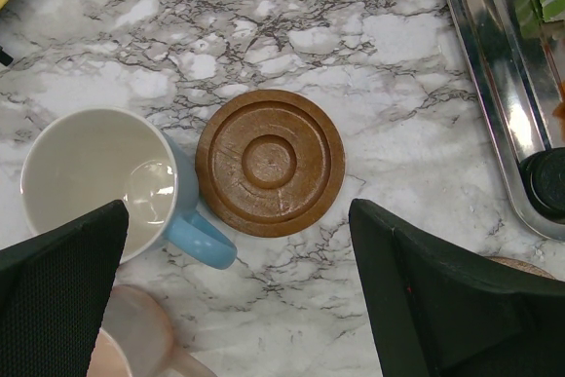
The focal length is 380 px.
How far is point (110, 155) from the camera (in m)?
0.256
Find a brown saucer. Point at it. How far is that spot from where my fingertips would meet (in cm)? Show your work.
Where the fingertips would meet: pixel (238, 208), depth ≈ 14.9 cm
Brown saucer: pixel (269, 161), depth ≈ 28.4 cm
Ahead = object depth − fingertip depth = 28.4 − 14.9 = 13.5 cm
Right of the fingertips ≈ 1.6 cm
Down from the fingertips ≈ -1.8 cm
Straight-line distance = √(ahead² + right² + down²) = √(13.5² + 1.6² + (-1.8)²) = 13.7 cm
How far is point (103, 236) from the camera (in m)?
0.125
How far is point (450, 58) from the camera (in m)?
0.292
